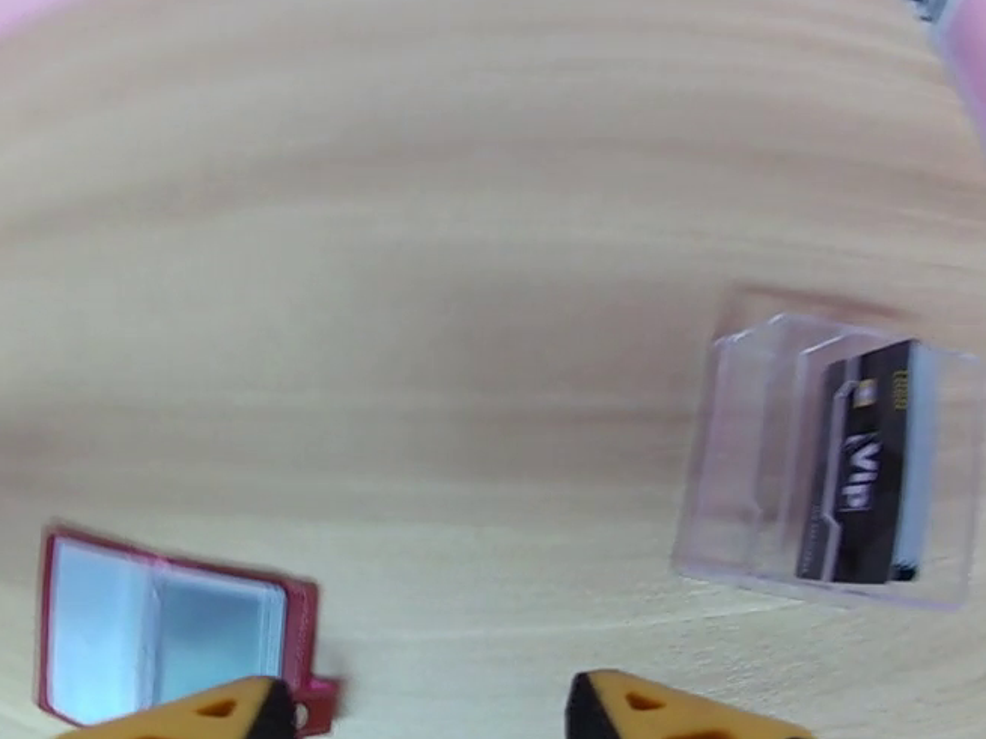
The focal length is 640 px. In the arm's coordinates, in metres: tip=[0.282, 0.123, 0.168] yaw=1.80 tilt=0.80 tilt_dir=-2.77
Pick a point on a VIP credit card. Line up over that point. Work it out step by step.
VIP credit card: at (867, 512)
Where the gripper would land: (494, 634)
Offset right in the picture ≈ 0.143 m
Offset up in the picture ≈ 0.032 m
Picture right, in the arm's axes = (cos(yaw), sin(yaw)) = (cos(1.80), sin(1.80)) = (-0.227, 0.974)
Picture up, in the arm's axes = (-sin(yaw), cos(yaw)) = (-0.974, -0.227)
Move = offset right × picture right + offset up × picture up = 0.143 × (-0.227, 0.974) + 0.032 × (-0.974, -0.227) = (-0.064, 0.132) m
Target = tip + move = (0.282, 0.123) + (-0.064, 0.132) = (0.218, 0.255) m
Length of the move = √((-0.064)² + 0.132²) = 0.147 m
Already lined up (within 0.02 m)? 0.147 ≥ 0.02, so no
